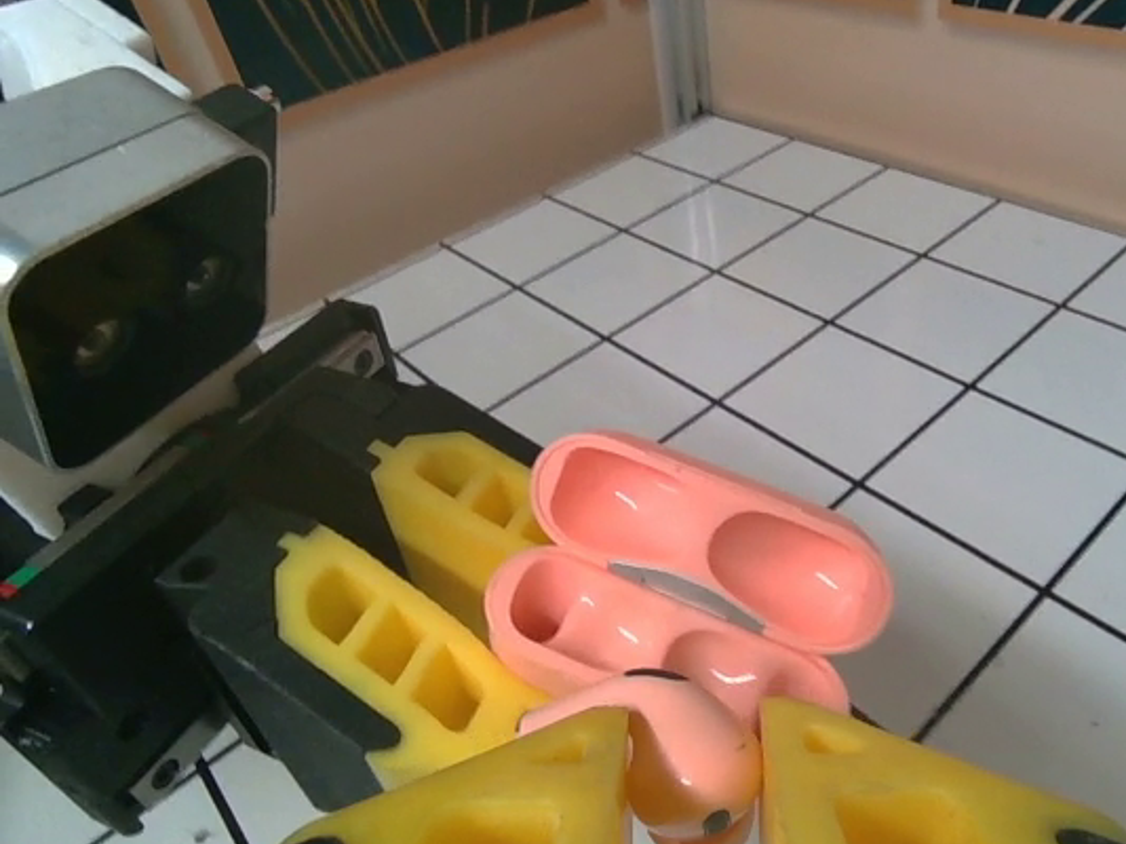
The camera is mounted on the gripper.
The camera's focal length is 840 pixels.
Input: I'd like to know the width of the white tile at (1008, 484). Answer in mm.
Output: 93 millimeters
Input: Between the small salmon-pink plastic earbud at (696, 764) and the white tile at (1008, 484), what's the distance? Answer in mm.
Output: 362 millimeters
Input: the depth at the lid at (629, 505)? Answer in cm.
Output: 13.8 centimeters
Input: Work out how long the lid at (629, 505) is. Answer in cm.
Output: 6.0 centimeters
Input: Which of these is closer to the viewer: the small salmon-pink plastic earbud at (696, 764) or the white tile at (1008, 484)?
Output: the small salmon-pink plastic earbud
